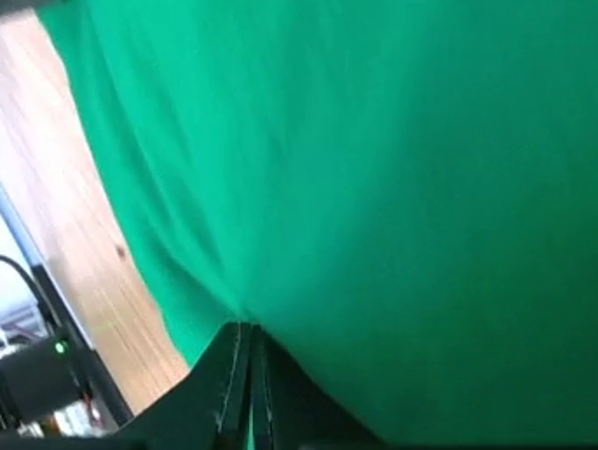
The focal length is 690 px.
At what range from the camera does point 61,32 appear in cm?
18.6

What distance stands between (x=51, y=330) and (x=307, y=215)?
522mm

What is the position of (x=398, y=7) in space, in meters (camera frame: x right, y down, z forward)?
(0.012, -0.026, 0.084)

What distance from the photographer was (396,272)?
0.100m

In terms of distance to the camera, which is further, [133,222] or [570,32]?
[133,222]

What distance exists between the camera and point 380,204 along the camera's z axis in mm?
98

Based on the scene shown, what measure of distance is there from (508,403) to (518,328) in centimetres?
1.2

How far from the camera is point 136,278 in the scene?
0.948 ft

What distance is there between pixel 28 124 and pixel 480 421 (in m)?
0.339

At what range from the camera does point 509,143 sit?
77mm

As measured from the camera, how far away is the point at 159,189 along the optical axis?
0.165 metres

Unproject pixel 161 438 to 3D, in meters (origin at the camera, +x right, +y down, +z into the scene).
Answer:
(-0.016, 0.025, 0.079)

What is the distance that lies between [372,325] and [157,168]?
7.5 centimetres

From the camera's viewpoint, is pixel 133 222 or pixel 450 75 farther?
pixel 133 222

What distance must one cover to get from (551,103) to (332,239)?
0.046 metres

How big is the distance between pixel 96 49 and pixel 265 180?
0.258 ft

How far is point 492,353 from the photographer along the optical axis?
0.295 ft

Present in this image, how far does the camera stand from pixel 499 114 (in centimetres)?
7.7

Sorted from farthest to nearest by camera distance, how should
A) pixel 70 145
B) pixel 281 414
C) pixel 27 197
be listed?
pixel 27 197, pixel 70 145, pixel 281 414

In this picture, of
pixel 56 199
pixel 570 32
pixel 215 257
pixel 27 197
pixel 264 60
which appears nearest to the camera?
pixel 570 32

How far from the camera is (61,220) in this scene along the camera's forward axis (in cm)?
40.8

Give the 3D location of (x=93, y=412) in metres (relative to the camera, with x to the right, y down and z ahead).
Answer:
(-0.169, 0.154, 0.547)

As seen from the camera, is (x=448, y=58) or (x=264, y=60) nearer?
(x=448, y=58)
